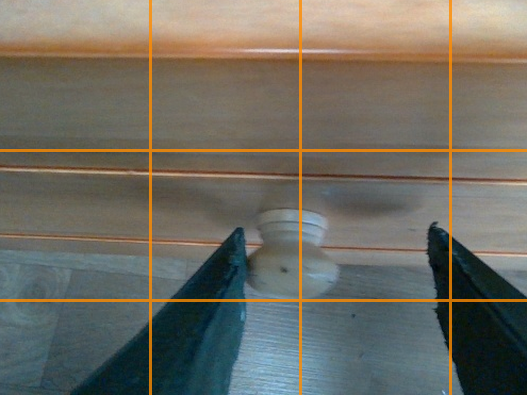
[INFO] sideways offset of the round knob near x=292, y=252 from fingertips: 0.009 m to the left
